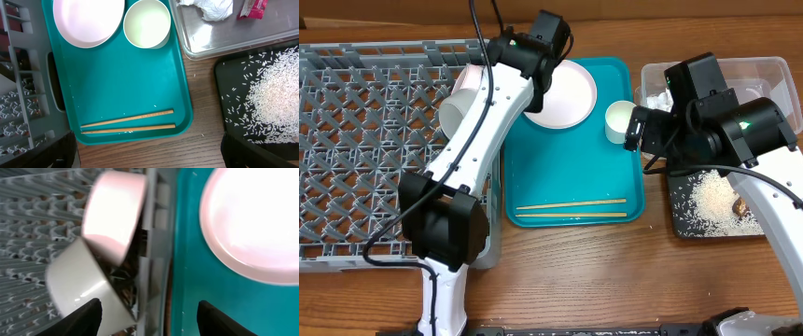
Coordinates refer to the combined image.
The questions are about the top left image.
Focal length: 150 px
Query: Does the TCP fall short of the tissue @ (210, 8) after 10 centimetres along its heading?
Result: yes
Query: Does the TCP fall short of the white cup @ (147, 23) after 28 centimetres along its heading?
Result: no
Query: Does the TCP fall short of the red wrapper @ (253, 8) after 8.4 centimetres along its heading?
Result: yes
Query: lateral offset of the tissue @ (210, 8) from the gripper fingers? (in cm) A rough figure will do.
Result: right: 10 centimetres
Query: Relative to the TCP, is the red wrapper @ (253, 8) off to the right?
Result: yes
